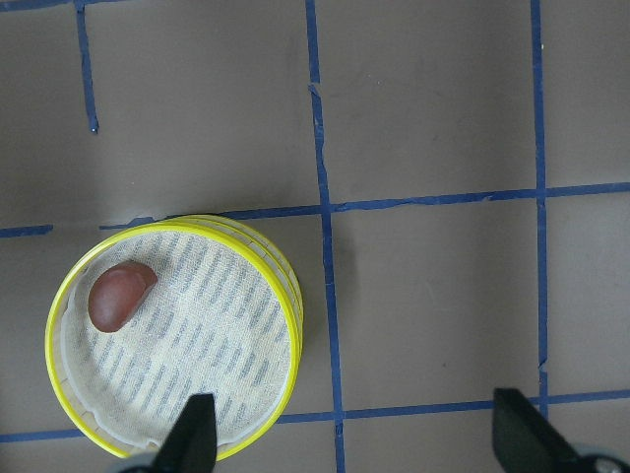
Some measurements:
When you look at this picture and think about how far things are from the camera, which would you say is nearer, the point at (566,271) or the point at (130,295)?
the point at (130,295)
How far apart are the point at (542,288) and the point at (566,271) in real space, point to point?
0.032 m
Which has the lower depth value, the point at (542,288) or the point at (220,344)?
the point at (220,344)
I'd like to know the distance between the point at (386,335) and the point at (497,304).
0.129 m
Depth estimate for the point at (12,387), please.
0.526 m
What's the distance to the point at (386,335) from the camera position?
0.517 m
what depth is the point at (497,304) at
0.513 m
